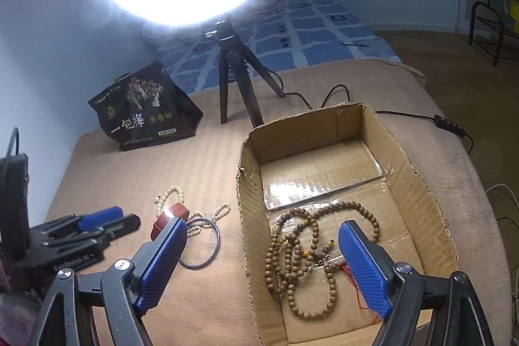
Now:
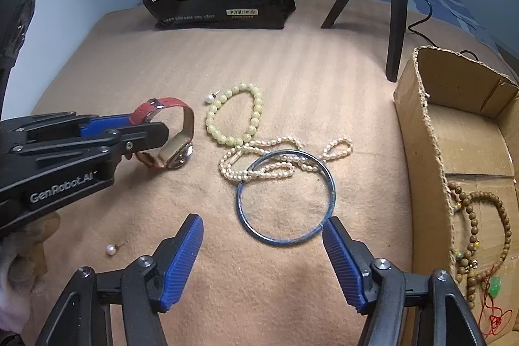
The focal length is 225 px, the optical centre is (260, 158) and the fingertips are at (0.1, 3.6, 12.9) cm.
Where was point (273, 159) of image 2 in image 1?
[190, 226]
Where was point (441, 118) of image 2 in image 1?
[294, 164]
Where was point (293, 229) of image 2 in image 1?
[202, 258]
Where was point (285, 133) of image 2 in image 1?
[195, 209]
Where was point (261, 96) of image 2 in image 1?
[182, 191]
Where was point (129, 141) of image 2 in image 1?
[112, 232]
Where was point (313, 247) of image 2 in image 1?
[212, 265]
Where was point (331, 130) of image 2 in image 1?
[219, 200]
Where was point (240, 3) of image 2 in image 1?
[163, 126]
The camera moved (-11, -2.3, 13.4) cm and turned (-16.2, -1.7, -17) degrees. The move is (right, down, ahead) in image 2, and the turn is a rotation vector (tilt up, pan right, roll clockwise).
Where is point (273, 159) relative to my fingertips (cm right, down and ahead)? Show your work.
Match in image 1: (190, 226)
Lens distortion: too large to triangulate
Estimated depth ≈ 17.1 cm
Right of the camera = (x − centre x) × depth ÷ focal length = (273 − 260) × 17.1 ÷ 225 = 1.0 cm
Down from the camera = (y − centre y) × depth ÷ focal length = (159 − 158) × 17.1 ÷ 225 = 0.1 cm
Offset = (right, down, depth) − fingertips = (1.0, 0.1, 17.1) − (0.1, 3.6, 12.9) = (0.9, -3.5, 4.2) cm
Between the fingers? no
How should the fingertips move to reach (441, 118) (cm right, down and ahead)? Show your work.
Match in image 1: (294, 164)
Lens distortion: too large to triangulate
Estimated depth ≈ 16.1 cm
Right of the camera ≈ 17.4 cm
Down from the camera ≈ -3.9 cm
Offset = (right, down, depth) − fingertips = (17.4, -3.9, 16.1) − (0.1, 3.6, 12.9) = (17.3, -7.5, 3.2) cm
Between the fingers? no
